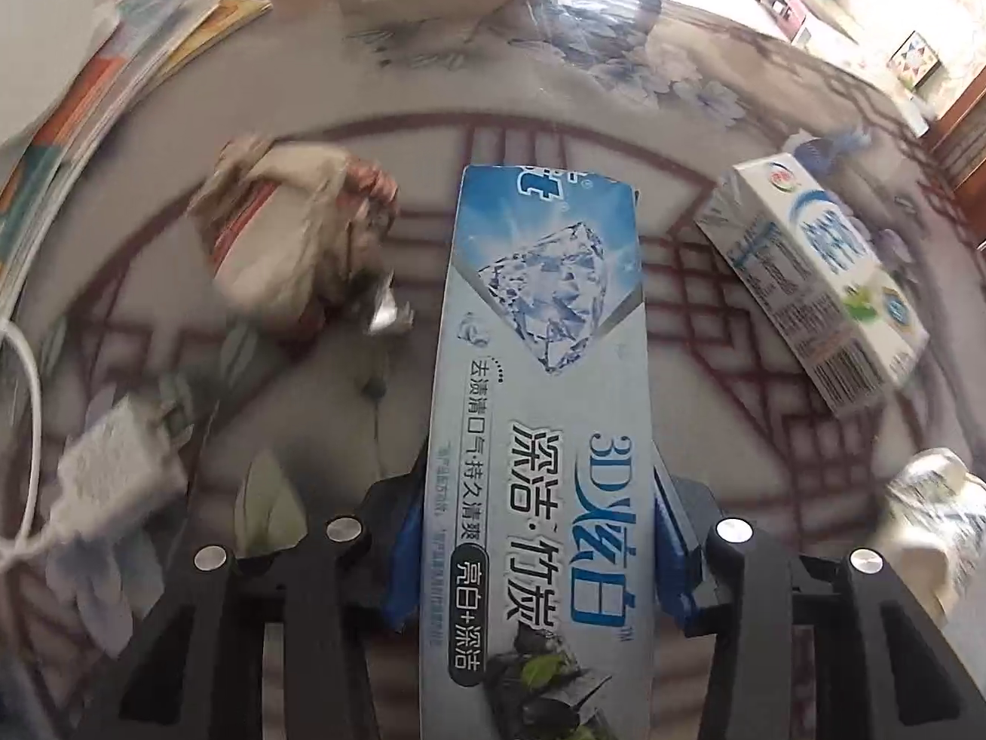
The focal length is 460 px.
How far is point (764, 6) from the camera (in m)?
2.507
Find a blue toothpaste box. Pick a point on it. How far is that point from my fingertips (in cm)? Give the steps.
Where the fingertips would meet: pixel (539, 449), depth: about 13.1 cm
Blue toothpaste box: pixel (537, 523), depth: about 8.5 cm
Forward = object depth - fingertip depth = 8.5 - 13.1 = -4.6 cm
Right of the fingertips: about 0.0 cm
Down from the fingertips: about 0.3 cm
Total distance = sqrt(forward^2 + right^2 + down^2) = sqrt((-4.6)^2 + 0.0^2 + 0.3^2) = 4.6 cm
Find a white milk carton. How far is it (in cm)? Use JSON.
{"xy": [780, 230], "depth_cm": 15.9}
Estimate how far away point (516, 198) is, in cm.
11.6
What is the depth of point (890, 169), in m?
0.296
